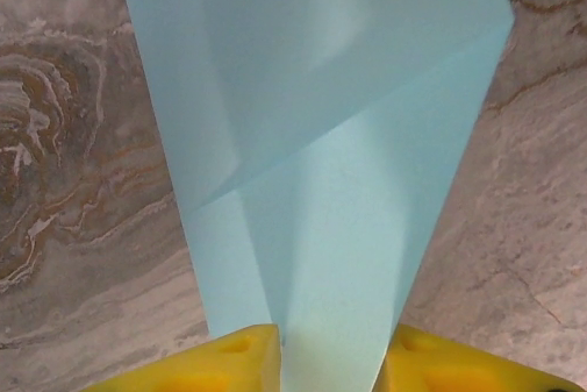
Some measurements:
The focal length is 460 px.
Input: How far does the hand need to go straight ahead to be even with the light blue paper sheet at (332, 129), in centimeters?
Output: 1.8 cm
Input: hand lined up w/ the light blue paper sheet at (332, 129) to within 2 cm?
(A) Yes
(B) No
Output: B
